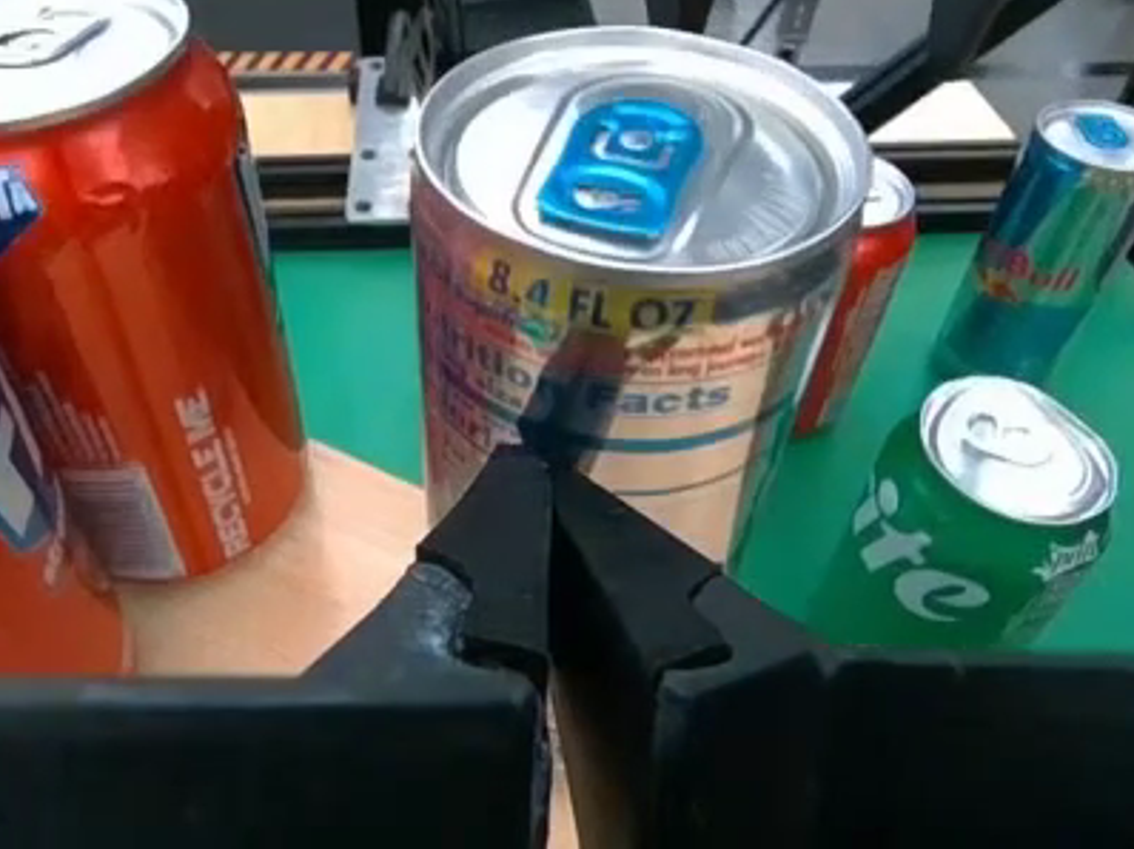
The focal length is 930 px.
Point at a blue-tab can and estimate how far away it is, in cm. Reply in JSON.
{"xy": [1104, 152], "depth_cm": 35.8}
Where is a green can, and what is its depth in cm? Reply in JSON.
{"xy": [984, 517], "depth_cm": 25.9}
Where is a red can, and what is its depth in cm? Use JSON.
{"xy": [830, 388], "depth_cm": 40.5}
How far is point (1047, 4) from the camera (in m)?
0.44
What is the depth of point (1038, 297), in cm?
39.7
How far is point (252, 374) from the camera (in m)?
0.19
